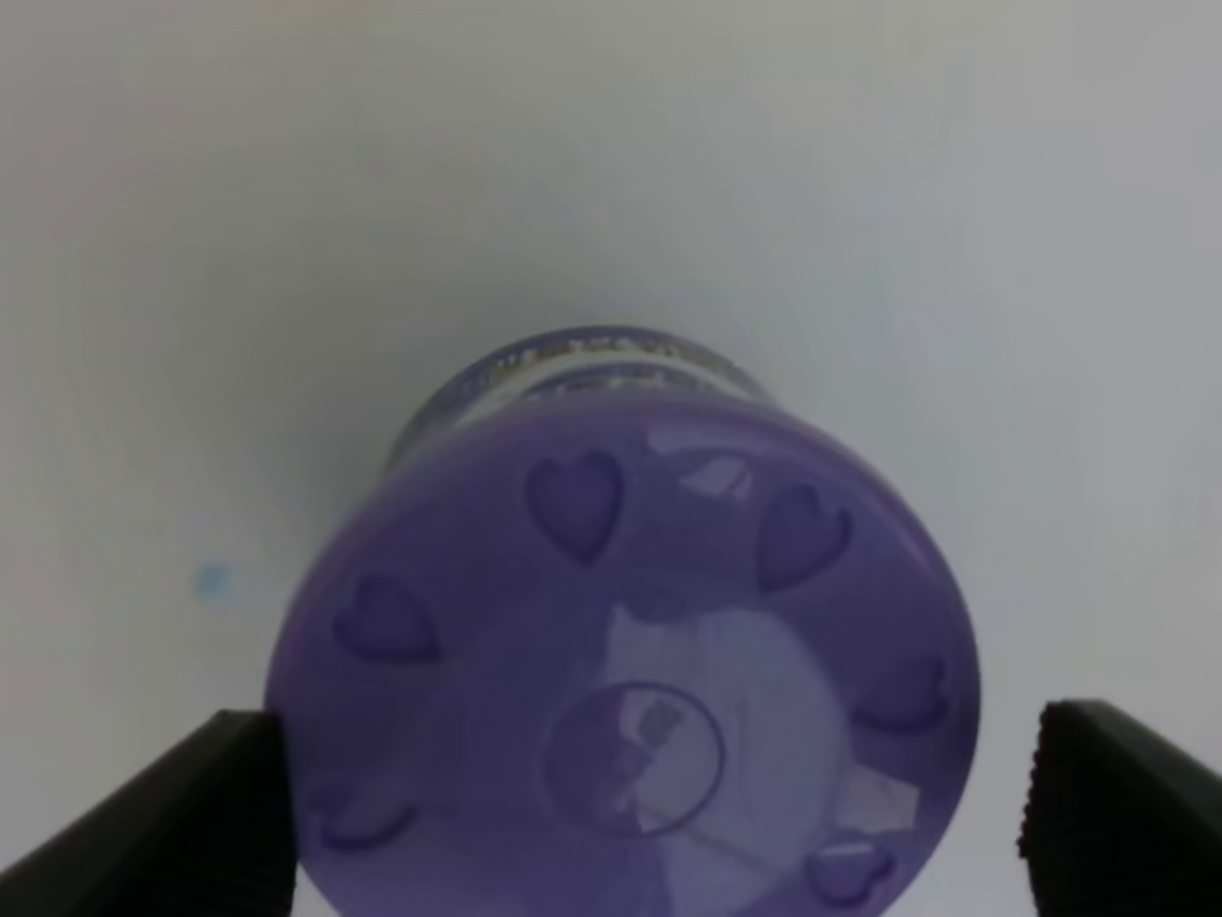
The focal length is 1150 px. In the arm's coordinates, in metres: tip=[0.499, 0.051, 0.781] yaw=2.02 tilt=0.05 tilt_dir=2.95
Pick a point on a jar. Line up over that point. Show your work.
Jar: at (631, 671)
Where the gripper would land: (651, 748)
Error right in the picture ~ -0.002 m
Error up in the picture ~ 0.016 m
Picture right, in the arm's axes = (cos(yaw), sin(yaw)) = (cos(2.02), sin(2.02)) = (-0.434, 0.901)
Picture up, in the arm's axes = (-sin(yaw), cos(yaw)) = (-0.901, -0.434)
Move = error right * picture right + error up * picture up = -0.002 * (-0.434, 0.901) + 0.016 * (-0.901, -0.434) = (-0.014, -0.009) m
Target = tip + move = (0.499, 0.051) + (-0.014, -0.009) = (0.485, 0.042) m
Distance to move = sqrt((-0.014)**2 + (-0.009)**2) = 0.017 m
Already lined up (within 0.02 m)? 0.017 < 0.02, so yes
